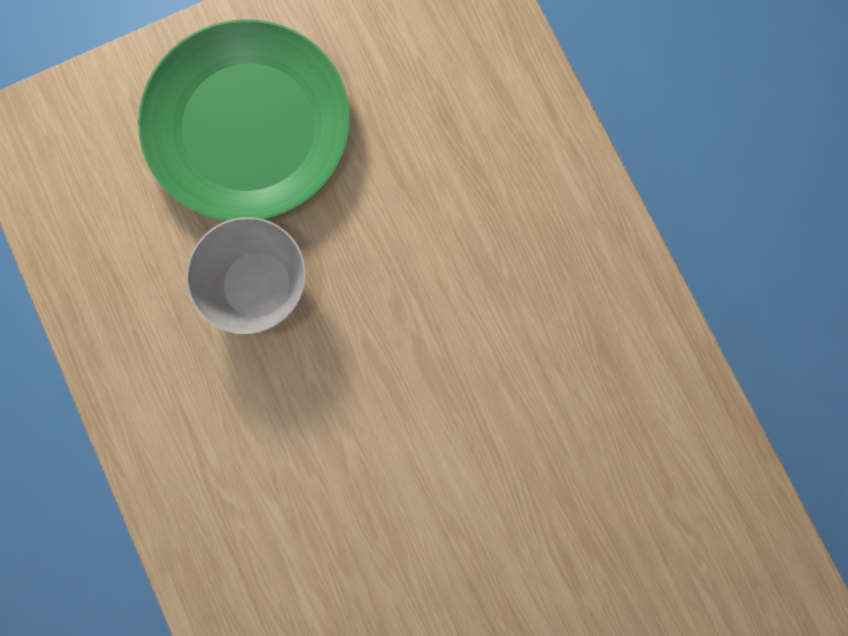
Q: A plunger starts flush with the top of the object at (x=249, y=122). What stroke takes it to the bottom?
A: 3 centimetres.
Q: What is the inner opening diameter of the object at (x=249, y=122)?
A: 27 centimetres.
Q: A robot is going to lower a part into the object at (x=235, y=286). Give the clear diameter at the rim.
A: 14 centimetres.
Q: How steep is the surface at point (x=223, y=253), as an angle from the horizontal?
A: 64 degrees.
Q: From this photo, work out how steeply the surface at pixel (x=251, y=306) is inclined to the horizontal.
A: 0 degrees.
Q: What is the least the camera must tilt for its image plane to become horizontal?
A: 8 degrees.
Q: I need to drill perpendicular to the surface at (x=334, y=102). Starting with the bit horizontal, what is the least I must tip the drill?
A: 58 degrees.
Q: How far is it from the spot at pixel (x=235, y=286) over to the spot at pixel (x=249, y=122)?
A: 22 centimetres.
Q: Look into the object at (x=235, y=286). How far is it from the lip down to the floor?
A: 7 centimetres.
